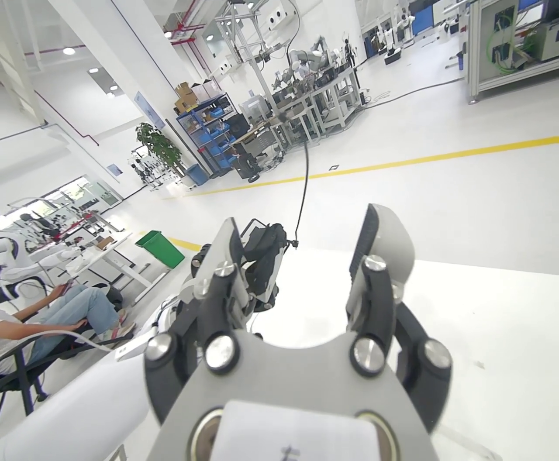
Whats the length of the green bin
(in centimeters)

52 centimetres

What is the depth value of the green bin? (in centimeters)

233 centimetres

